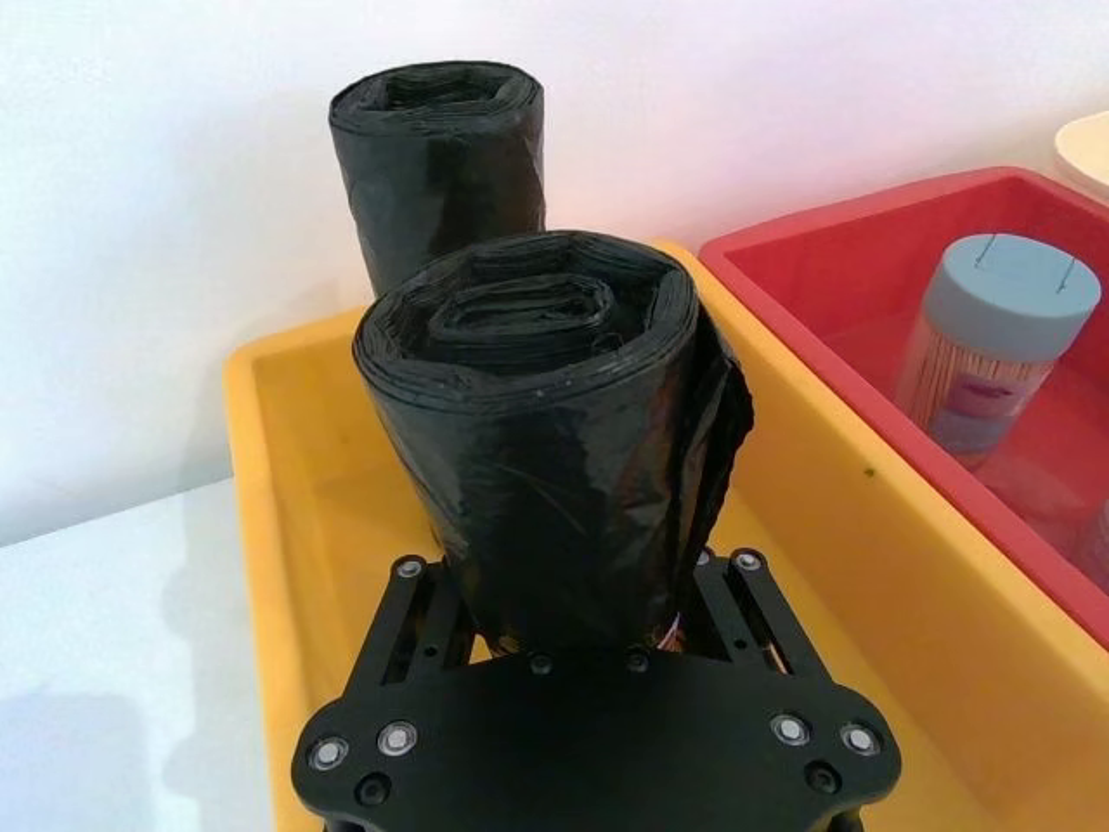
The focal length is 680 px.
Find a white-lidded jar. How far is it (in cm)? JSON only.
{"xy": [1011, 299], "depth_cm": 22.4}
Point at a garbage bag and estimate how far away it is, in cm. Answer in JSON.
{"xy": [557, 385], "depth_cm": 8.3}
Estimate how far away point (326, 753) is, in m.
0.099
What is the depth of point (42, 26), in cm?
17.6
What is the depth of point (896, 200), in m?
0.299
